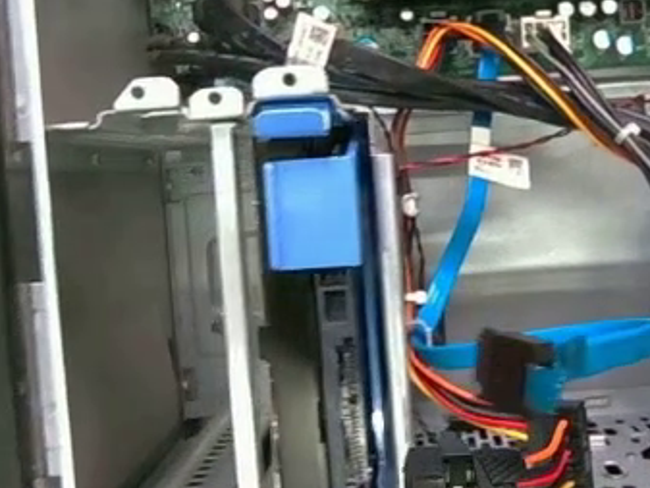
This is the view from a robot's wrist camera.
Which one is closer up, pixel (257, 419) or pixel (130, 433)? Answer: pixel (257, 419)
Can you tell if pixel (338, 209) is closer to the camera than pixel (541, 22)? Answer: yep
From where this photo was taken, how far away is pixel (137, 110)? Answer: ~18.6 centimetres
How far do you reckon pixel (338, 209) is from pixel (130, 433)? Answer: ~13.3 centimetres
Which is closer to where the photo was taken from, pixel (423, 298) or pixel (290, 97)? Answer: pixel (290, 97)
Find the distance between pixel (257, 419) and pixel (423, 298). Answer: ~9.1 centimetres
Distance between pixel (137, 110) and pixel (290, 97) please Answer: ~3.7 centimetres
